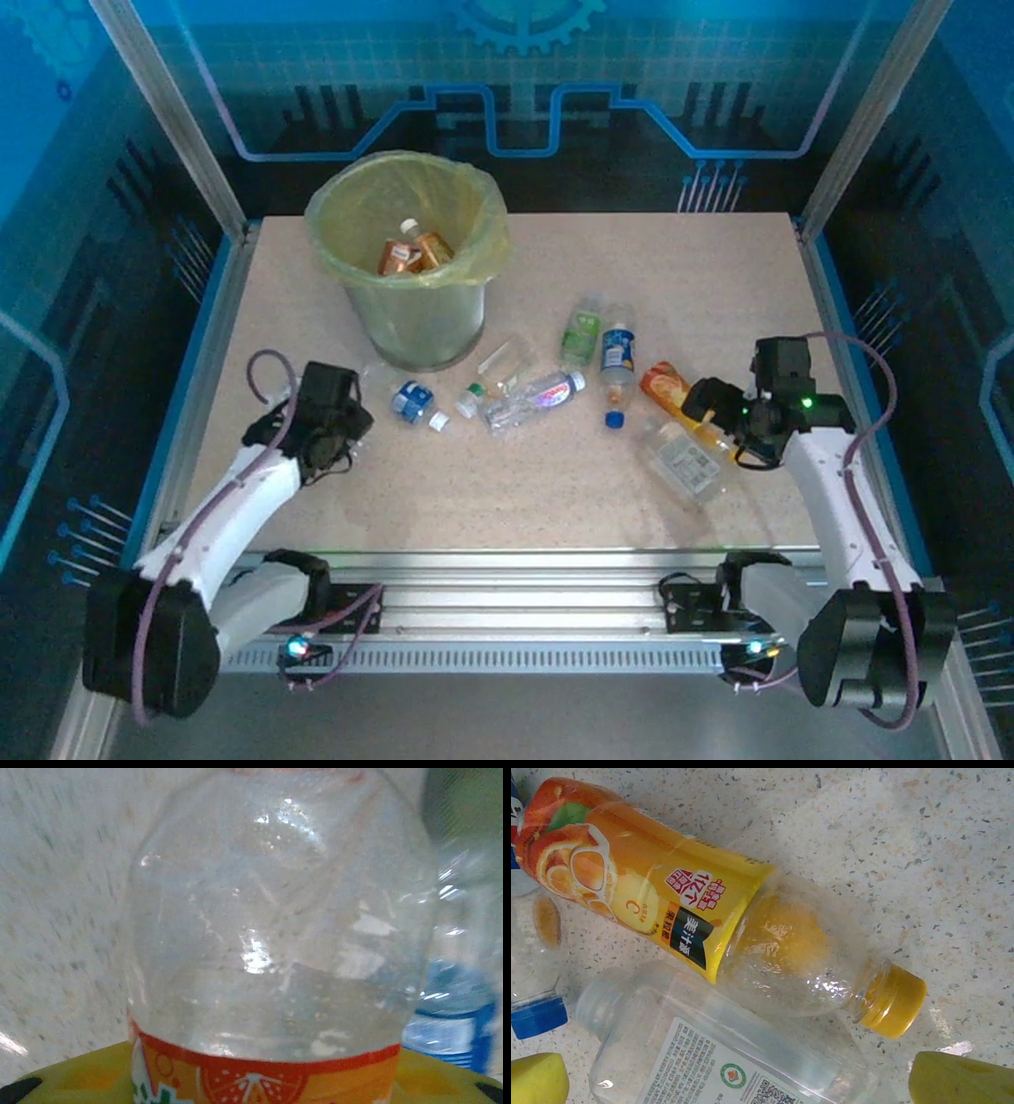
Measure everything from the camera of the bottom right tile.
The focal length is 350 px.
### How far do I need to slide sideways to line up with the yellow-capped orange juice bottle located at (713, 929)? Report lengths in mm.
Left: 9 mm

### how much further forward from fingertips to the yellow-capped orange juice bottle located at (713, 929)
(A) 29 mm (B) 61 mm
B

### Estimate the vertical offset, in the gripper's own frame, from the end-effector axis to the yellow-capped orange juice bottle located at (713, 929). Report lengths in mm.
Up: 14 mm

